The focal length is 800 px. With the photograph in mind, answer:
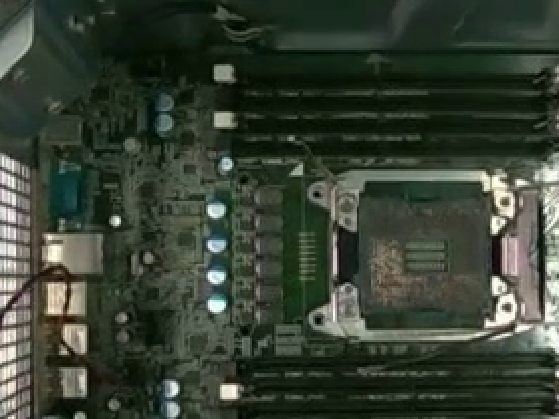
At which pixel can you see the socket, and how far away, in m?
(416,254), 0.354 m

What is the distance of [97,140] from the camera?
0.36 m

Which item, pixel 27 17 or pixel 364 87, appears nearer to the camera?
pixel 27 17

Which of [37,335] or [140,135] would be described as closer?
[37,335]

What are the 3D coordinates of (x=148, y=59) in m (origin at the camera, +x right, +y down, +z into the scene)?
(-0.059, -0.067, 0.360)

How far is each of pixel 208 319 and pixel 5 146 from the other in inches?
4.59

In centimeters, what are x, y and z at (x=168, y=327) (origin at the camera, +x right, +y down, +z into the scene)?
(-4.9, 5.2, 34.9)

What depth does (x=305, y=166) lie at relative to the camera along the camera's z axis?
0.36 m

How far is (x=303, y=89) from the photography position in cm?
35.9

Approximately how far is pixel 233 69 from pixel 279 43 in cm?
2.5

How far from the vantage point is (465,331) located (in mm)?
352

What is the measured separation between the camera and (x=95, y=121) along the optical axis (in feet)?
1.17

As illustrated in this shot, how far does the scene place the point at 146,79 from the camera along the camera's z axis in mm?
359

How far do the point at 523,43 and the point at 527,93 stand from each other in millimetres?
22

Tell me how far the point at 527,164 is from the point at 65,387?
224 millimetres

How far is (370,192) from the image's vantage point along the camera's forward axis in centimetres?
35.6

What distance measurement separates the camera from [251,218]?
1.162ft
